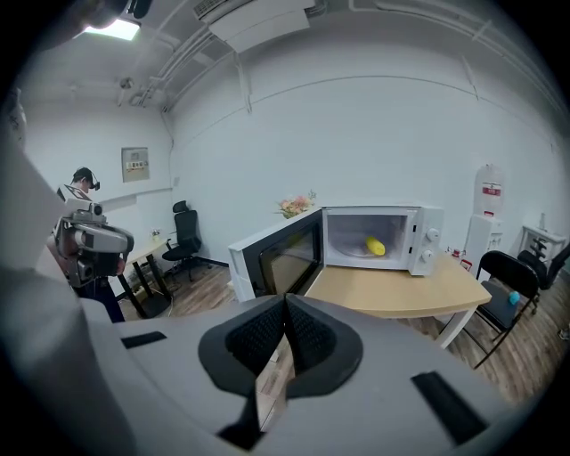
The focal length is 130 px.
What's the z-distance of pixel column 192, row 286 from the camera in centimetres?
Along the camera's viewing axis, pixel column 192, row 286 is 154.6 cm out.

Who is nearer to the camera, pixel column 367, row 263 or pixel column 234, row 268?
Checking pixel column 367, row 263 against pixel column 234, row 268, the one with less depth is pixel column 234, row 268.

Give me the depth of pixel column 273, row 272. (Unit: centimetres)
Seen from the camera, pixel column 273, row 272 lies at a depth of 26.2 cm.

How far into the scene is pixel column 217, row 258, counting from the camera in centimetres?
Pixel column 217, row 258 lies at roughly 199.9 cm from the camera.

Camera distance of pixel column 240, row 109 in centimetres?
Measured from the camera, pixel column 240, row 109 is 123.8 cm away.

